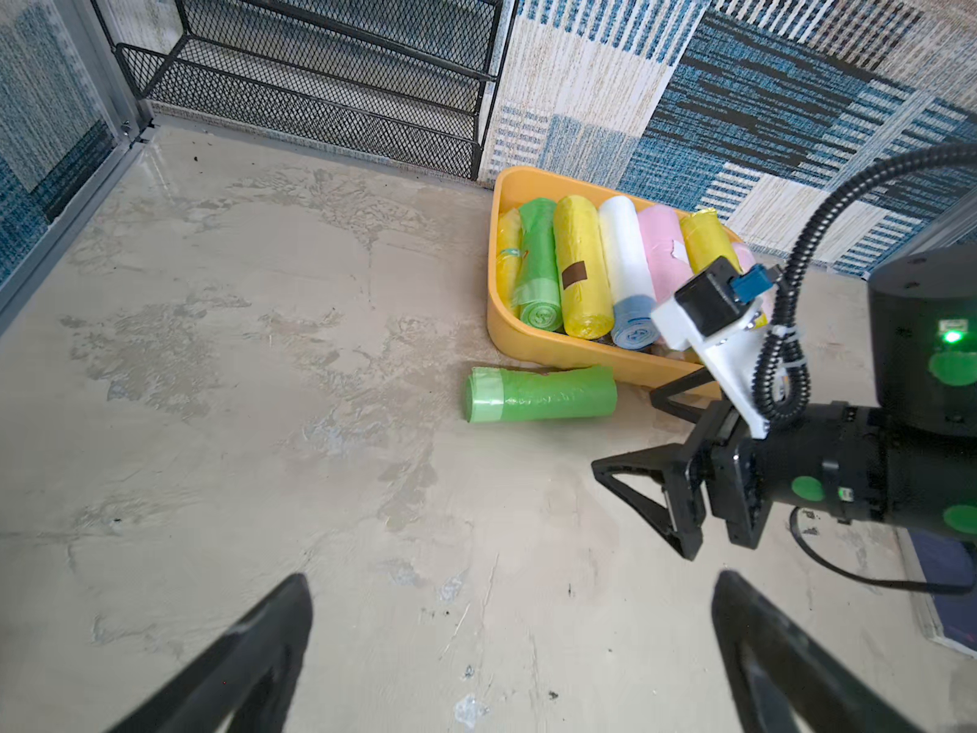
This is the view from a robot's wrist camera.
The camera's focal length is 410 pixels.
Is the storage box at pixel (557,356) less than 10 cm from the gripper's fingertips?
No
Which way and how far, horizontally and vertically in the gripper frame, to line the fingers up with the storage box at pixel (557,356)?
4.2 cm right / 9.5 cm down
